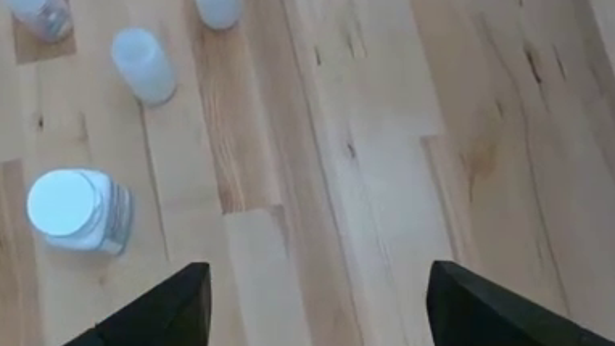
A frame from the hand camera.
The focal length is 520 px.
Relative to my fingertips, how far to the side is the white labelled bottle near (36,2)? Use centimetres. 17.3 centimetres left, roughly.
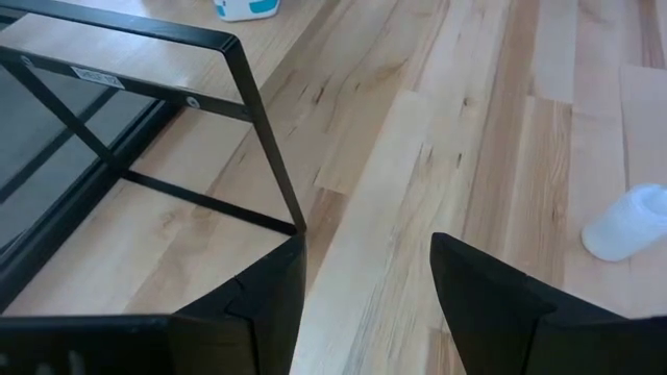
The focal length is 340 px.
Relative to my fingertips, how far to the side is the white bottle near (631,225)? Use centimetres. 18.3 centimetres right, roughly.
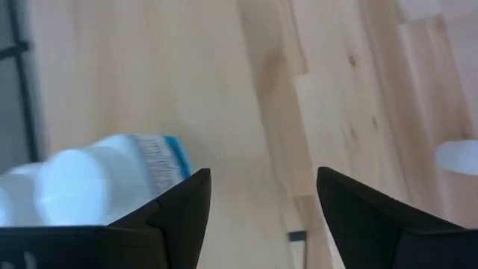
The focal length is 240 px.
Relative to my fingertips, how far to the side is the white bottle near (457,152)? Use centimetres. 19.4 centimetres right, roughly.
